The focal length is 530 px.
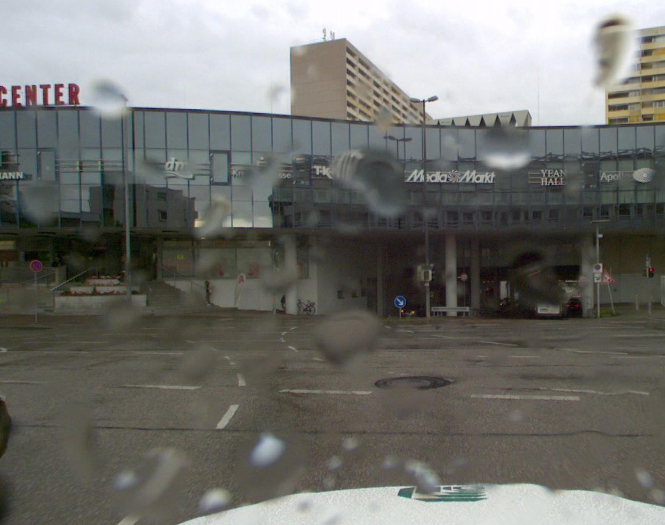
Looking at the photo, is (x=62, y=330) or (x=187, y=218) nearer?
(x=62, y=330)

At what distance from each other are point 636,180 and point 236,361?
1224 inches

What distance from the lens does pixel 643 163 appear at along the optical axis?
32.6m

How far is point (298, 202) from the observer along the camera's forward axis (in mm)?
34348

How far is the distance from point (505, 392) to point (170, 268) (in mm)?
34444

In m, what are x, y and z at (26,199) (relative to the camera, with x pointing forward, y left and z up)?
(30.58, 14.97, 3.08)

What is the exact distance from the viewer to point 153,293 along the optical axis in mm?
36712

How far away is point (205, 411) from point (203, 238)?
35634 millimetres

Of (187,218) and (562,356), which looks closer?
(562,356)

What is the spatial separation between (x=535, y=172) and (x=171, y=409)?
106ft

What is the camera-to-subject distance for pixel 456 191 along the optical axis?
3507cm

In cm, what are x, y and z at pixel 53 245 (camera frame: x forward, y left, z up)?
(4113, 1852, 106)

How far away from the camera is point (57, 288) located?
37915 mm

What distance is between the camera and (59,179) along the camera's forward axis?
34526mm

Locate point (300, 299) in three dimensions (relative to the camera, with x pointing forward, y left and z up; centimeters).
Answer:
(3923, 195, -265)

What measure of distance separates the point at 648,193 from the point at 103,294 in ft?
114

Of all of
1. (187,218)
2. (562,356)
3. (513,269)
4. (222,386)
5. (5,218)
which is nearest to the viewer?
(222,386)

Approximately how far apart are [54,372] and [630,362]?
1132 centimetres

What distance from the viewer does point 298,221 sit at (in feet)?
112

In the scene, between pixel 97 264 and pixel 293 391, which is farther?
pixel 97 264

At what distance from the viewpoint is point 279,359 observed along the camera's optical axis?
12286mm

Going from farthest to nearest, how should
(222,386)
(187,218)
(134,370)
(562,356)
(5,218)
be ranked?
1. (187,218)
2. (5,218)
3. (134,370)
4. (562,356)
5. (222,386)

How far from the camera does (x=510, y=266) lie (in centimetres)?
5350
